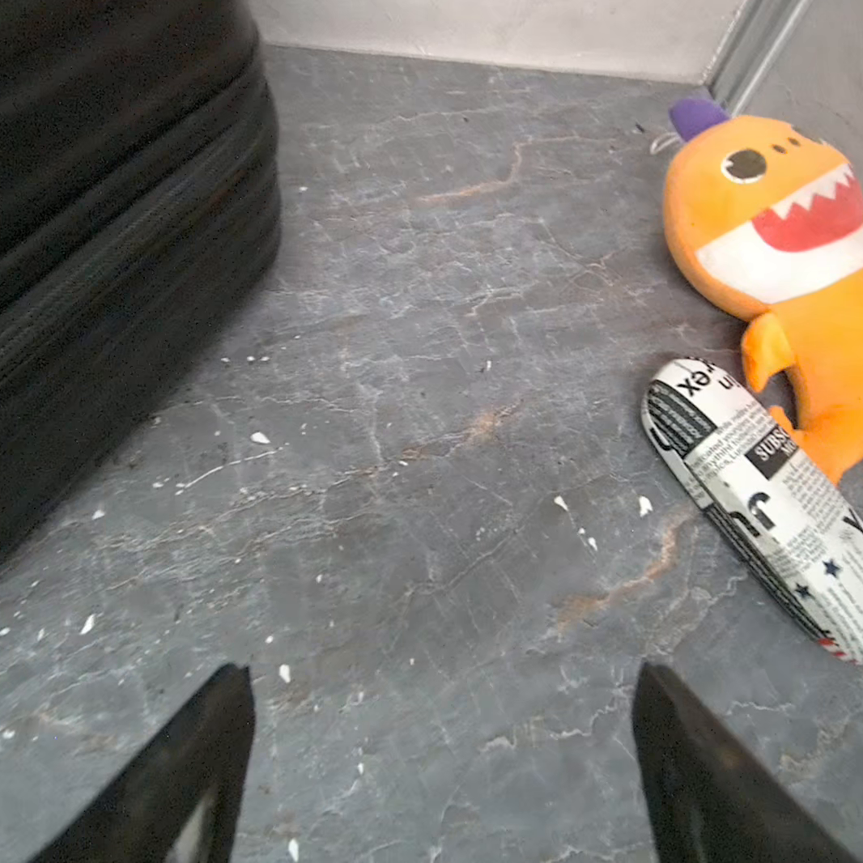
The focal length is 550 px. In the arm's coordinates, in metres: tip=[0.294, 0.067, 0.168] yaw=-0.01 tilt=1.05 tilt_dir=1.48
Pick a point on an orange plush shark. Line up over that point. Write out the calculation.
Orange plush shark: pixel (768, 233)
Where the gripper would land: (404, 730)
Gap right in the image ≈ 0.189 m
Gap up in the image ≈ 0.228 m
Image right, in the arm's axes = (cos(yaw), sin(yaw)) = (cos(-0.01), sin(-0.01)) = (1.000, -0.010)
Image up, in the arm's axes = (-sin(yaw), cos(yaw)) = (0.010, 1.000)
Move = gap right × image right + gap up × image up = 0.189 × (1.000, -0.010) + 0.228 × (0.010, 1.000) = (0.191, 0.226) m
Target = tip + move = (0.294, 0.067) + (0.191, 0.226) = (0.485, 0.293) m
Length of the move = √(0.191² + 0.226²) = 0.296 m
Lined up to begin with (within 0.02 m)? 0.296 ≥ 0.02, so no
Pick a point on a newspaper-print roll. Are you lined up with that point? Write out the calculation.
Newspaper-print roll: pixel (758, 486)
Where the gripper would land: (404, 730)
Gap right in the image ≈ 0.166 m
Gap up in the image ≈ 0.098 m
Image right, in the arm's axes = (cos(yaw), sin(yaw)) = (cos(-0.01), sin(-0.01)) = (1.000, -0.010)
Image up, in the arm's axes = (-sin(yaw), cos(yaw)) = (0.010, 1.000)
Move = gap right × image right + gap up × image up = 0.166 × (1.000, -0.010) + 0.098 × (0.010, 1.000) = (0.167, 0.096) m
Target = tip + move = (0.294, 0.067) + (0.167, 0.096) = (0.461, 0.163) m
Length of the move = √(0.167² + 0.096²) = 0.193 m
Lined up (within 0.02 m)? 0.193 ≥ 0.02, so no
